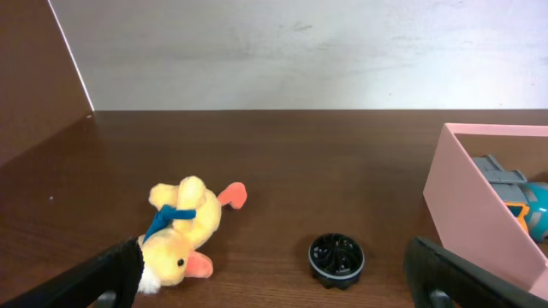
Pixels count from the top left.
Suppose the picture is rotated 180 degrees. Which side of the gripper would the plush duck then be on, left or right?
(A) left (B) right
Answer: B
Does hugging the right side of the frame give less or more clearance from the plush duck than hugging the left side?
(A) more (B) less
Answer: A
